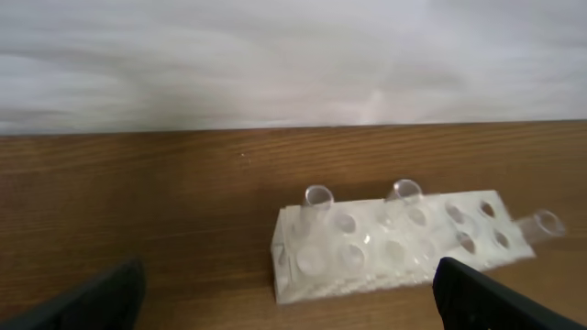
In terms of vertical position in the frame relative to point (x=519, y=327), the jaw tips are further up.
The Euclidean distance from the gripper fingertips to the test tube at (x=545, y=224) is 390 mm.
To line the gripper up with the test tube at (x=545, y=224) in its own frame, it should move 287 mm to the right and 140 mm down.
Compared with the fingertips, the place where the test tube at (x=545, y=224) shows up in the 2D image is higher.
